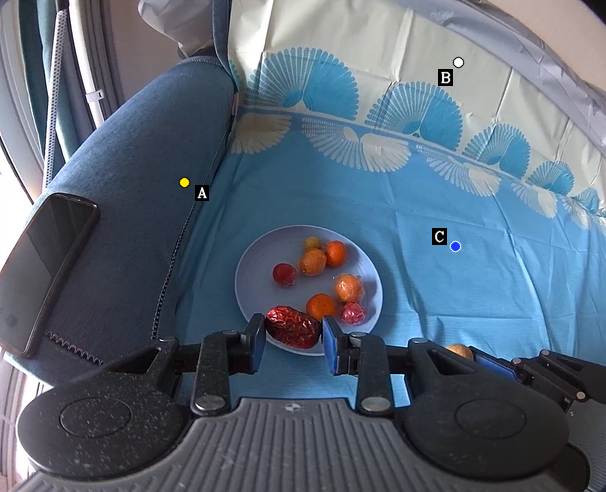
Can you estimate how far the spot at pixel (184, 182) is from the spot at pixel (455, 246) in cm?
47.1
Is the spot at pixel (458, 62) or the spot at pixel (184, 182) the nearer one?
spot at pixel (184, 182)
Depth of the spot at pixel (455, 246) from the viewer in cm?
46.5
